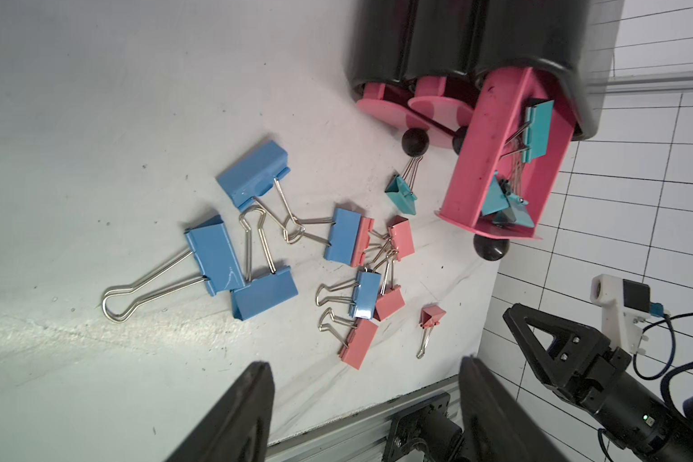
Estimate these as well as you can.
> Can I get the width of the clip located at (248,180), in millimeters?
about 30 millimeters
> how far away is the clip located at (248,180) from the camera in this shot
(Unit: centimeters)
about 22.6 centimeters
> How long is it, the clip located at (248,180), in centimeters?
about 5.3 centimeters
